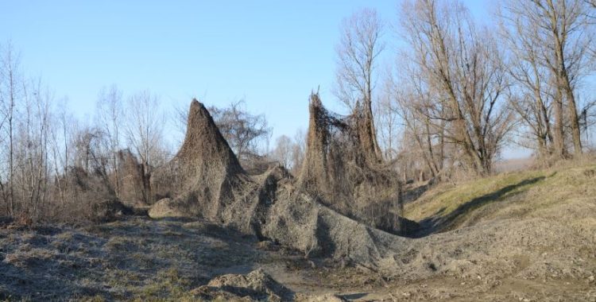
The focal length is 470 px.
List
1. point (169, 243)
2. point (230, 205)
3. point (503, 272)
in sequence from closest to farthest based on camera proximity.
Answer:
point (503, 272)
point (169, 243)
point (230, 205)

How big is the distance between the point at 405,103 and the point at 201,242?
72.7 ft

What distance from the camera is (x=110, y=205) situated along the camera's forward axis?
1538 centimetres

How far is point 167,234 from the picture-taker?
1314 centimetres

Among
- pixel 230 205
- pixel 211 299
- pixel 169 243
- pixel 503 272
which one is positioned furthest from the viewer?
pixel 230 205

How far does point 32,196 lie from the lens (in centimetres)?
1348

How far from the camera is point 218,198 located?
1614cm

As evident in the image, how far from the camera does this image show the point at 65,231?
38.3 ft

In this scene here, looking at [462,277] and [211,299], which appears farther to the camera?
[462,277]

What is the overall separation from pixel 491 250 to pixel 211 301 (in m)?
7.33

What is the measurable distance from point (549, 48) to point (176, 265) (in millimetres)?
24785

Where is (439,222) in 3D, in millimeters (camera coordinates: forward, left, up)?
(19641, -5875, -2978)

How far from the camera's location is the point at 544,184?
58.1ft

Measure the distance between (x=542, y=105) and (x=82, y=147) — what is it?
32.2 m

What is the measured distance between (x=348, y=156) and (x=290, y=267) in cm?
496

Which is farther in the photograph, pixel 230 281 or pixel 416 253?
pixel 416 253

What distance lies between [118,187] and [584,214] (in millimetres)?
22738

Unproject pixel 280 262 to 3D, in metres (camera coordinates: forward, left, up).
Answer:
(12.93, 0.47, -3.04)

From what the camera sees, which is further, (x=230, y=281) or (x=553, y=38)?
(x=553, y=38)

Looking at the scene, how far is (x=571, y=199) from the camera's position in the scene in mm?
14508

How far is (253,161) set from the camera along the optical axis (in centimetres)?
3023

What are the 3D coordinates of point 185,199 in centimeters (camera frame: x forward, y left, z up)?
(1645, 390, -167)

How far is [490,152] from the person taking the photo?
29406mm
